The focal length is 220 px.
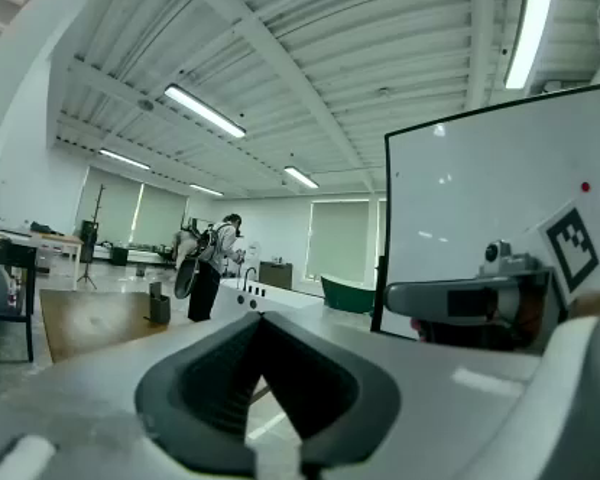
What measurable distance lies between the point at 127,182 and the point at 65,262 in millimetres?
2318

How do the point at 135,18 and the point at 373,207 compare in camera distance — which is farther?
the point at 373,207

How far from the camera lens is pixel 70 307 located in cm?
58.7

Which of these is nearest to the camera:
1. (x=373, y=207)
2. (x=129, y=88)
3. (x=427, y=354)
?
(x=427, y=354)

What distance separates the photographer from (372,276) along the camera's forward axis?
4.738 meters

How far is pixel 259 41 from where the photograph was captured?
1.250 m

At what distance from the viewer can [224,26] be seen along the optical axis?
1.238 m

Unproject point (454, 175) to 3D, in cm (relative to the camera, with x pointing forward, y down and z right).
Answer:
(76.6, -22.1, 60.7)

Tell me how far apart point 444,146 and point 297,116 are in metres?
2.279

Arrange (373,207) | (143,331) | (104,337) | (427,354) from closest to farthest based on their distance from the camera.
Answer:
1. (427,354)
2. (104,337)
3. (143,331)
4. (373,207)

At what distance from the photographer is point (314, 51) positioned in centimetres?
154.3

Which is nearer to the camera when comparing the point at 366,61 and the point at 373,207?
the point at 366,61

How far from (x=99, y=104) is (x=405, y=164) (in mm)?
4091

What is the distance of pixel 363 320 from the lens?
388.0 cm

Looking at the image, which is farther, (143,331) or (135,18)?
(135,18)

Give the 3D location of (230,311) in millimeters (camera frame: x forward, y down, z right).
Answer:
(2636, 921, -834)

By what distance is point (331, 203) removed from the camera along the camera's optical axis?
16.205 feet

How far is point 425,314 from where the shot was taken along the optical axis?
0.168 meters

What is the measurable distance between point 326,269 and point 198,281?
330.0cm

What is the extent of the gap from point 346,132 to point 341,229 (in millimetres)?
2375

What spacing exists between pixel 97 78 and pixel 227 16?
193.9cm

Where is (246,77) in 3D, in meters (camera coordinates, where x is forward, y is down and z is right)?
(1.867, -1.726, -0.508)

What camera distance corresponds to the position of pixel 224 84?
1960 millimetres
